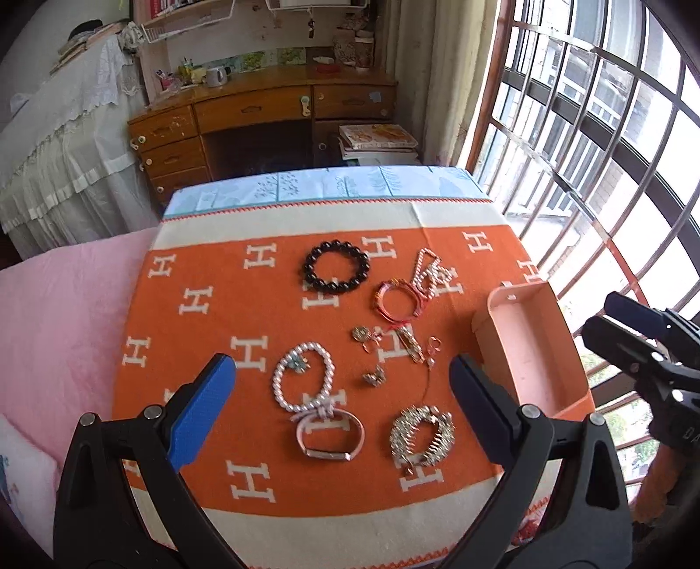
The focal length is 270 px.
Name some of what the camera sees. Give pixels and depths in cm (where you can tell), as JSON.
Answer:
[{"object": "pink watch band", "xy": [330, 433]}, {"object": "rhinestone comb", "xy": [422, 436], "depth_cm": 23.9}, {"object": "pearl bracelet", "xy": [303, 377]}, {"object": "orange blanket", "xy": [210, 333], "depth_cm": 30.5}, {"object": "black bead bracelet", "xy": [336, 267]}, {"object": "pink bedspread", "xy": [57, 328]}]

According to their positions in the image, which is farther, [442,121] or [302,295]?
[442,121]

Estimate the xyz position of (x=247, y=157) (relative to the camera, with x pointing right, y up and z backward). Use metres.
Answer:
(-0.466, 0.576, -1.173)

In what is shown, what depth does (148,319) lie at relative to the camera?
308mm

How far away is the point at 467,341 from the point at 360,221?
0.247m

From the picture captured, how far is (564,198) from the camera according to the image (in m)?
1.265

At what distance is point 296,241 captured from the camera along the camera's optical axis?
401 mm

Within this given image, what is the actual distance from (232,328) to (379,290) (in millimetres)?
193

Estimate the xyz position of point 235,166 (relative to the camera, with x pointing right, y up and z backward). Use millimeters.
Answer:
(-542, 550, -1206)

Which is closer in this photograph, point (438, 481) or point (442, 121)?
point (438, 481)

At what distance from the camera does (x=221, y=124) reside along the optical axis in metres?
0.918

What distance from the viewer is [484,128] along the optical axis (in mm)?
767

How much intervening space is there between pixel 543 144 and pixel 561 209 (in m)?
1.211

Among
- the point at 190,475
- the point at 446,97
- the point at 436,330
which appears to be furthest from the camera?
the point at 446,97

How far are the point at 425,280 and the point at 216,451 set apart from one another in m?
0.342

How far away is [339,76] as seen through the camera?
89.4 cm

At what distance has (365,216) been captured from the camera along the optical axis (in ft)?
1.431

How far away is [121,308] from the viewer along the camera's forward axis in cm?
44.7
